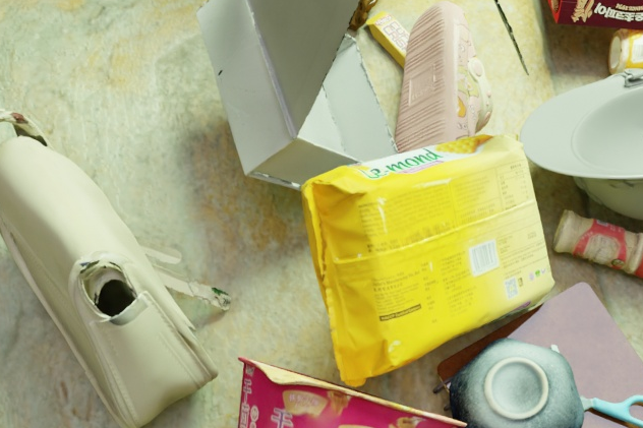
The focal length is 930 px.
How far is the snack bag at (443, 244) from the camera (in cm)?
73.6
